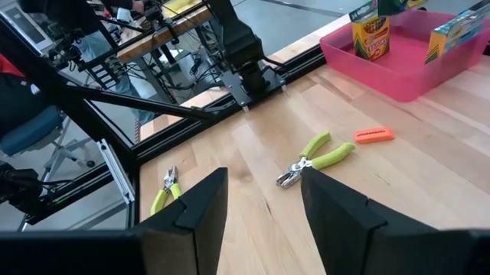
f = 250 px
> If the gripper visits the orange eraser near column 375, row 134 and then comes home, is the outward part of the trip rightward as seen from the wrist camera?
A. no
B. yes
B. yes
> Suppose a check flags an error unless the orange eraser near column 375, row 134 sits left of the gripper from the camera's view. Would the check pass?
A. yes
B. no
B. no
